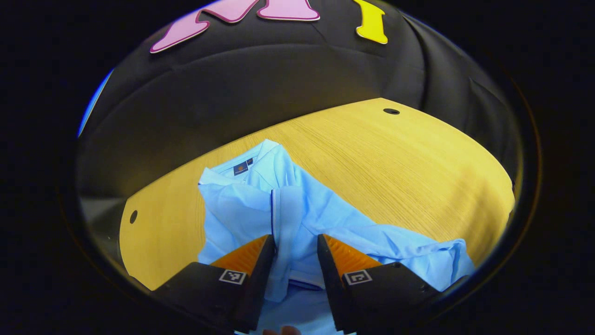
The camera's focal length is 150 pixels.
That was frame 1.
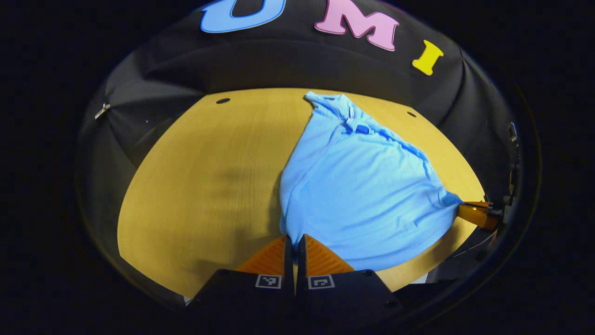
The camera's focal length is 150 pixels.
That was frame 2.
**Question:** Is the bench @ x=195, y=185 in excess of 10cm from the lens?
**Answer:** yes

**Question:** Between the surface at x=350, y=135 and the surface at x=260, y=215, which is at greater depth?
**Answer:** the surface at x=350, y=135

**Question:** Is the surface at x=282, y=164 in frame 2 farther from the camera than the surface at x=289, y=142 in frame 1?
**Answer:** no

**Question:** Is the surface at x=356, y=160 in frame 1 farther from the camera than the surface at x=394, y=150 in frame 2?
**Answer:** no

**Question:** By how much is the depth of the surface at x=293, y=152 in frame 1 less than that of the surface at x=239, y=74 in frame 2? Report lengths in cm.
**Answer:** 16.7cm

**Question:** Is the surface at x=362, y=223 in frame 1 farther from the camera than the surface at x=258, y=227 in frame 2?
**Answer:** no

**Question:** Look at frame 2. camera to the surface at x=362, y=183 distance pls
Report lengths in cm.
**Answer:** ~22.3cm

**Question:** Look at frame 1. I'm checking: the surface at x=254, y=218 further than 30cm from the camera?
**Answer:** no

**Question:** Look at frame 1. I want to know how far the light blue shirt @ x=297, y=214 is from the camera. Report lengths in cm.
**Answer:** ~15.7cm

